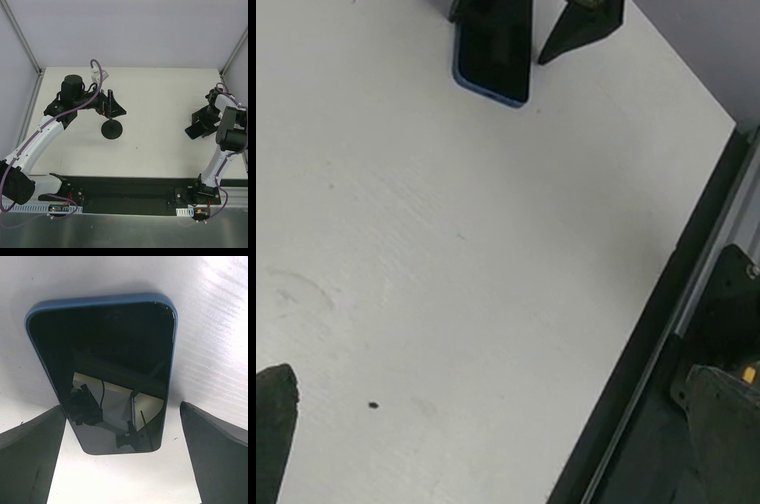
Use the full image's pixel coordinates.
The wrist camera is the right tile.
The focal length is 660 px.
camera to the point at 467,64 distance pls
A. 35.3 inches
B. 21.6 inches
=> B. 21.6 inches
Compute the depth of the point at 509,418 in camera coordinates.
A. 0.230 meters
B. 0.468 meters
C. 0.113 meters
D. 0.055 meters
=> B. 0.468 meters
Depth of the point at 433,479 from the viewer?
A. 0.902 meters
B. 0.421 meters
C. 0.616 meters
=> B. 0.421 meters
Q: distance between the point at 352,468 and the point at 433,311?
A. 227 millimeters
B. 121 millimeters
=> B. 121 millimeters
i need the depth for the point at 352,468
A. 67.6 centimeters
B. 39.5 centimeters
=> B. 39.5 centimeters
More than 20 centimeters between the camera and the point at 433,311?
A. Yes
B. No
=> A. Yes
